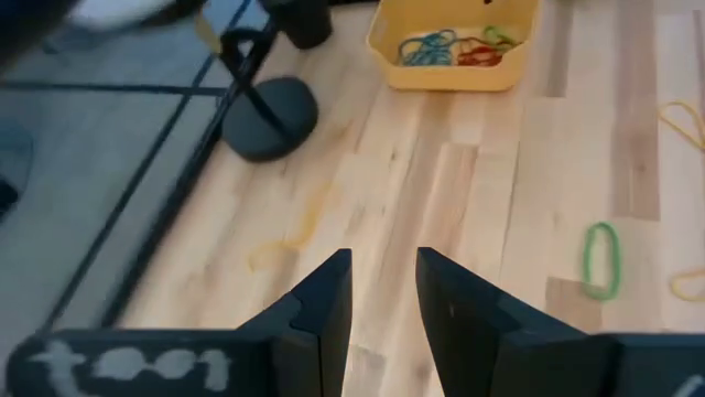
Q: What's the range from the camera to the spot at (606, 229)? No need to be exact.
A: 0.35 metres.
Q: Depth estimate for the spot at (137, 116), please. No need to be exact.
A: 2.25 metres.
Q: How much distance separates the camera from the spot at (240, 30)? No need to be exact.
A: 0.64 metres.
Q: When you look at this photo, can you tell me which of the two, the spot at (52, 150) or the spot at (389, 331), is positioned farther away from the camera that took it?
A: The spot at (52, 150).
